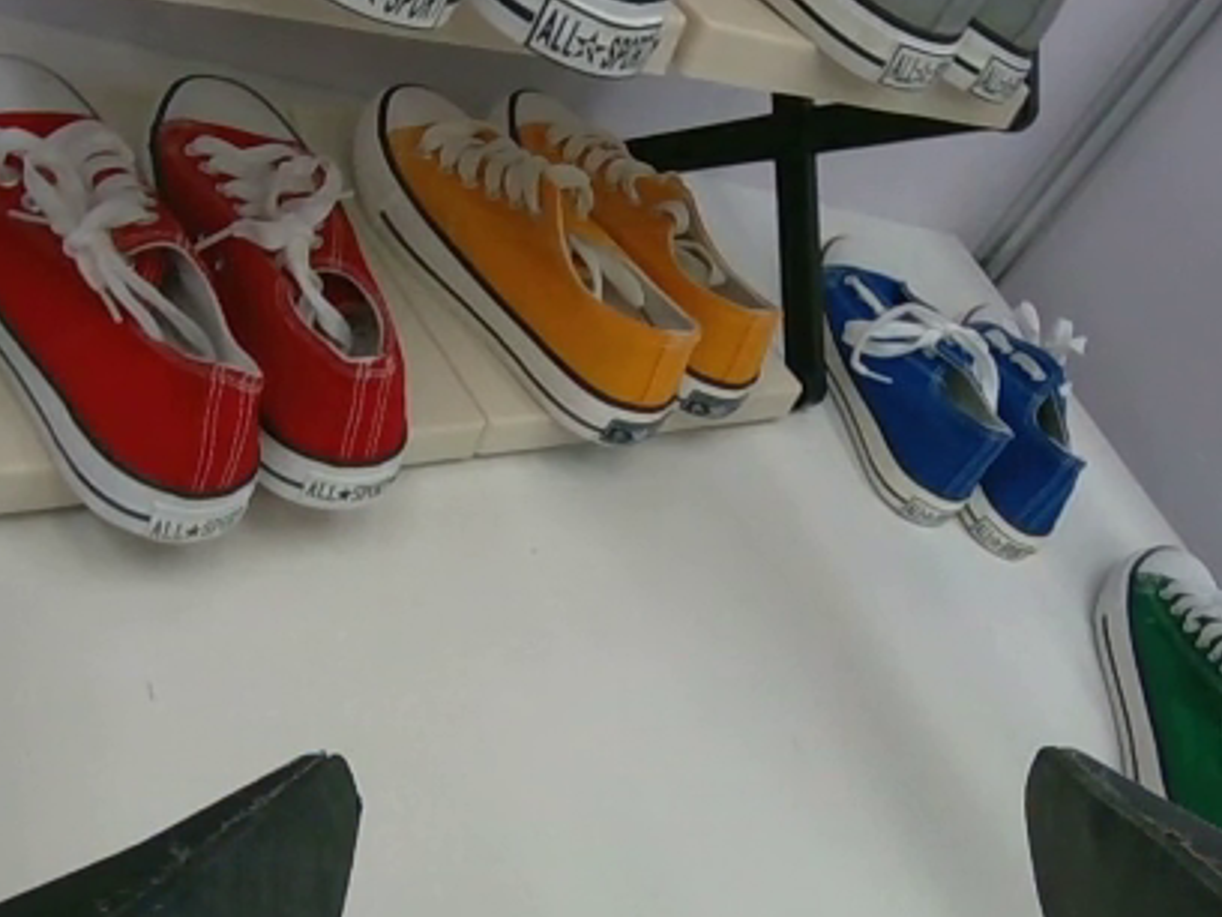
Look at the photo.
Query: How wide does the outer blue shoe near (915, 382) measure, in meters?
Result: 0.099 meters
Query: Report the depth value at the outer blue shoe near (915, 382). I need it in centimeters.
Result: 72.2 centimeters
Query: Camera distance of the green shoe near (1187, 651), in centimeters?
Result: 68.8 centimeters
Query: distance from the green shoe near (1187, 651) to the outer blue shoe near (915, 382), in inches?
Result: 9.0 inches
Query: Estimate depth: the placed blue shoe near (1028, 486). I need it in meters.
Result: 0.719 meters
